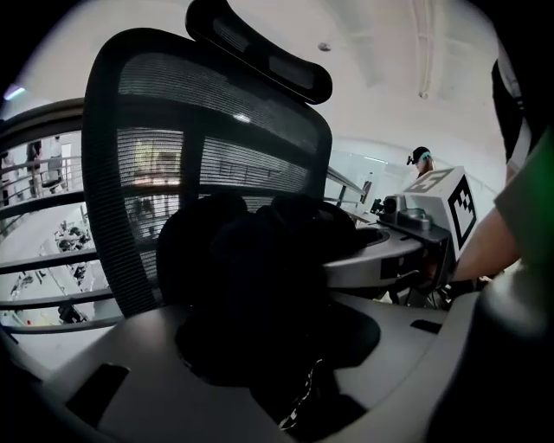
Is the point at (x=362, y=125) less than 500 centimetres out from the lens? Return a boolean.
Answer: True
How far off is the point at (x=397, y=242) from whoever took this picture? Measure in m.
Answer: It's 0.09 metres away.
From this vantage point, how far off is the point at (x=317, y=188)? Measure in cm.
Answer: Roughly 38 centimetres from the viewpoint.
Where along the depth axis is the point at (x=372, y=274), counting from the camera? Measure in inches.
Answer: Roughly 3 inches from the viewpoint.
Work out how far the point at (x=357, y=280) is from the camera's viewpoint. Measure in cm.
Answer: About 8 centimetres.
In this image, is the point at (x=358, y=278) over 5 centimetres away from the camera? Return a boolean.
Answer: True
